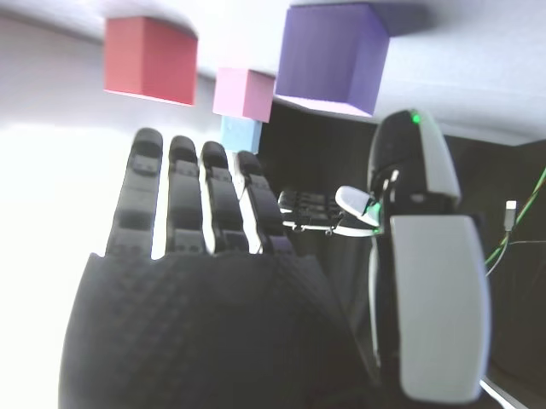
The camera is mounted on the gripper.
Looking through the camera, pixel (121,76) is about 22 cm away.
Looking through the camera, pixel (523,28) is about 12 cm away.
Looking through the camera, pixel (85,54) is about 33 cm away.
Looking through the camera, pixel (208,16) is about 18 cm away.
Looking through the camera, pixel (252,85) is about 36 cm away.
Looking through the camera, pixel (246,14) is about 17 cm away.
